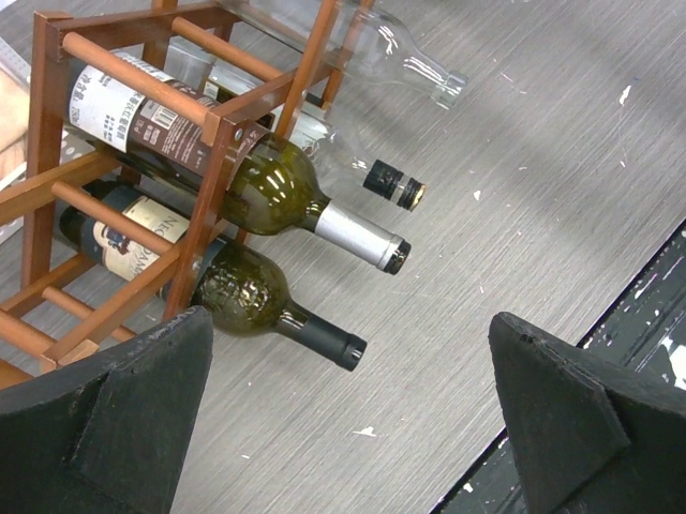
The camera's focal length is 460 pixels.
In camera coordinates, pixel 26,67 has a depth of 42.5 centimeters.
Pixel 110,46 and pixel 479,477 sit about 49.2 centimeters from each other.
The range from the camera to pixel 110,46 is 30.9 centimeters.
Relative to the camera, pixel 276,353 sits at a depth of 47.4 centimeters.
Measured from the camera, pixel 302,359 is 47.5 centimeters away.
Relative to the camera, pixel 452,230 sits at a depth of 50.9 centimeters.
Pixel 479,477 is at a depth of 46.4 centimeters.
